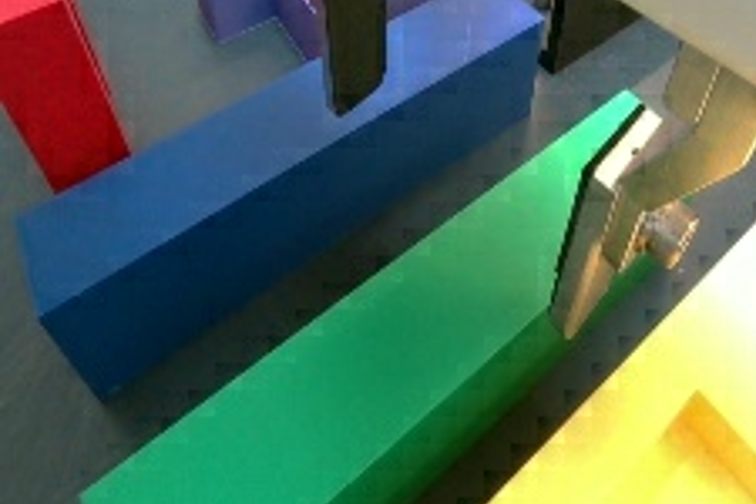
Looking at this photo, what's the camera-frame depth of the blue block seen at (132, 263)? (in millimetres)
about 159 millimetres

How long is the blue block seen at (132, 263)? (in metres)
about 0.197 metres

